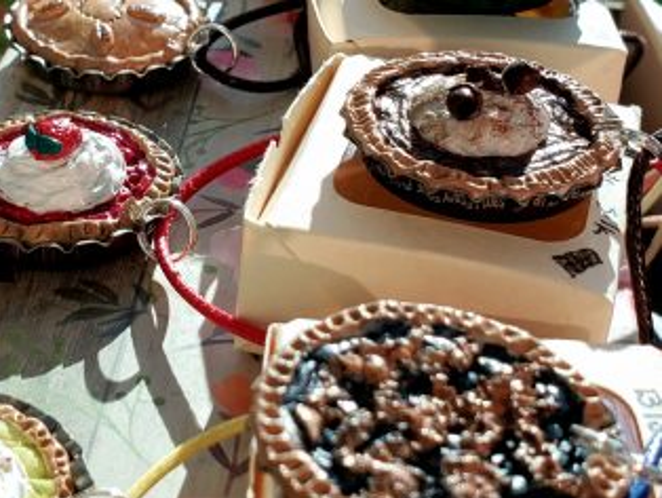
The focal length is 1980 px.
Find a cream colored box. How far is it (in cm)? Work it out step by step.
Position in the image: (407, 241)
Edges: (247, 199), (614, 292)
Apparent span = √((614 - 247)² + (292 - 199)²) = 379 px
Real span ≈ 4.0 cm
Distance = focal length × real span / apparent span = 1980 × 4.0 / 379 = 20.9 cm
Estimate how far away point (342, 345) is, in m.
0.19
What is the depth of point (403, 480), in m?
0.17
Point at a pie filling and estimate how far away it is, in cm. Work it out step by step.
Position in the image: (439, 427)
Edges: (287, 387), (585, 469)
Apparent span = √((585 - 287)² + (469 - 387)²) = 309 px
Real span ≈ 2.8 cm
Distance = focal length × real span / apparent span = 1980 × 2.8 / 309 = 17.9 cm
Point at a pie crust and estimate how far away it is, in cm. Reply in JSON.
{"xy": [433, 450], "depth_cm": 17.8}
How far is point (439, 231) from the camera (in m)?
0.21
